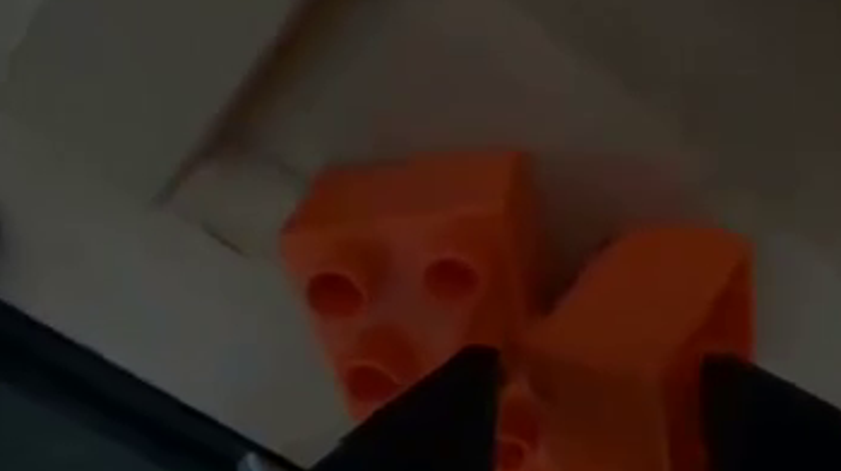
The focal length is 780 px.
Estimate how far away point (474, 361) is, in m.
0.098
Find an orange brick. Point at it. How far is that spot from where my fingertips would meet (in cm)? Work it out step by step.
Where the fingertips would meet: pixel (608, 377), depth ≈ 10.9 cm
Orange brick: pixel (652, 311), depth ≈ 10.3 cm
Forward = object depth − fingertip depth = 10.3 − 10.9 = -0.6 cm
Right of the fingertips ≈ 0.5 cm
Down from the fingertips ≈ -1.0 cm
Total distance = √(forward² + right² + down²) = √((-0.6)² + 0.5² + (-1.0)²) = 1.3 cm
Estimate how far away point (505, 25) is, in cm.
10.1
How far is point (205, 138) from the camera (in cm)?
11.0
